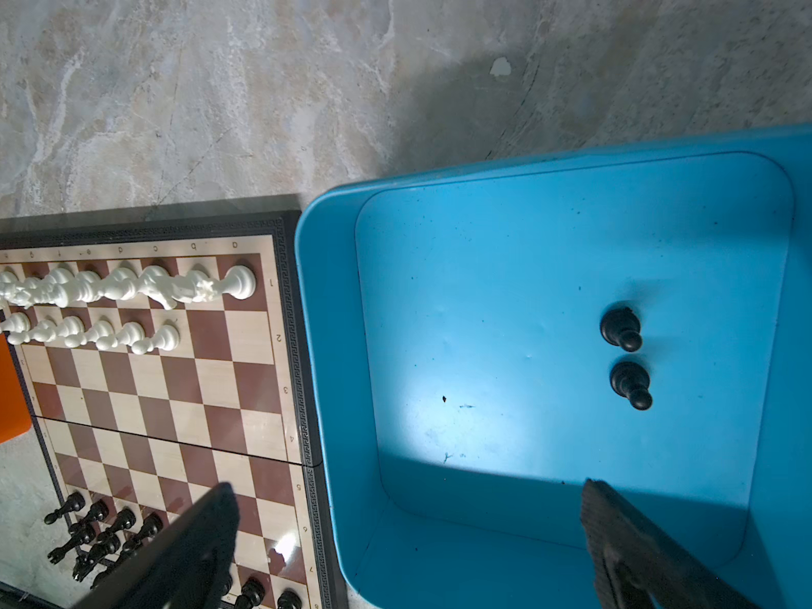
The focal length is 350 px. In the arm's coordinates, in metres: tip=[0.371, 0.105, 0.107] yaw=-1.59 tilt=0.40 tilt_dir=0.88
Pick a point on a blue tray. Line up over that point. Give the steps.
Blue tray: at (322, 374)
Going straight down, the gripper lands at: (461, 362)
Gap right in the image ≈ -0.052 m
Gap up in the image ≈ 0.009 m, ignoring height (the point only appears below the landing spot because of the viewpoint)
Image right, in the arm's axes = (cos(yaw), sin(yaw)) = (cos(-1.59), sin(-1.59)) = (-0.019, -1.000)
Image up, in the arm's axes = (-sin(yaw), cos(yaw)) = (1.000, -0.019)
Move = gap right × image right + gap up × image up = -0.052 × (-0.019, -1.000) + 0.009 × (1.000, -0.019) = (0.010, 0.052) m
New position = tip + move = (0.371, 0.105) + (0.010, 0.052) = (0.381, 0.157) m
Distance to move = √(0.010² + 0.052²) = 0.053 m
Already lined up (within 0.02 m)? 0.053 ≥ 0.02, so no
